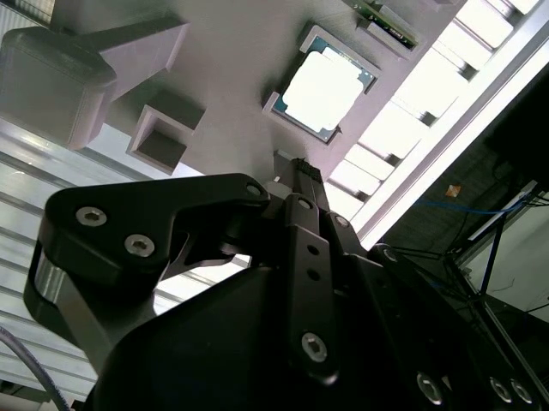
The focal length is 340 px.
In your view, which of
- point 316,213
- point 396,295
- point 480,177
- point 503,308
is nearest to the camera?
point 396,295

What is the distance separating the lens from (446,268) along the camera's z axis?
4.195ft

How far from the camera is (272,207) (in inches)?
4.93

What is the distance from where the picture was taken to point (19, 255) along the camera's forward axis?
0.32 m

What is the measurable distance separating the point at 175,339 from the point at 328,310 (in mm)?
34

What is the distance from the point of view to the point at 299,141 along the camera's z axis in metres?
0.25

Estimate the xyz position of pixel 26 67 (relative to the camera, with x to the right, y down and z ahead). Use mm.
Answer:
(-71, -39, 97)

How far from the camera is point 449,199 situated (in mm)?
1176

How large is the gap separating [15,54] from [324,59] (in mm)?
166

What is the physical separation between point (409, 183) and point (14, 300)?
408 millimetres

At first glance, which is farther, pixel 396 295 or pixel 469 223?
pixel 469 223

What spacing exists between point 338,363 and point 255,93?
20.5 cm

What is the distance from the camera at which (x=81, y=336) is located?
0.230 ft

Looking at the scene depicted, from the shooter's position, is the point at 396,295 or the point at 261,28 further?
the point at 261,28

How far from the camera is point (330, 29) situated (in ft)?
0.71

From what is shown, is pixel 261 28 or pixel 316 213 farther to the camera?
pixel 261 28

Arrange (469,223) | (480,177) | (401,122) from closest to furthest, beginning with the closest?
(401,122), (480,177), (469,223)

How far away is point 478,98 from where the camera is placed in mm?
245

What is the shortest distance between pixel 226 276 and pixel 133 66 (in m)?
0.22

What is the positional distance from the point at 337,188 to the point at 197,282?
0.17 meters

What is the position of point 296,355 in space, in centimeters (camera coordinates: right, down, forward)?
(0.4, 2.8, 6.3)

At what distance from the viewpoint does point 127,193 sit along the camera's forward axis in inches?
3.46

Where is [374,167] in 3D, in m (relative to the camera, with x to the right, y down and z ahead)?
(0.081, -0.029, 0.272)
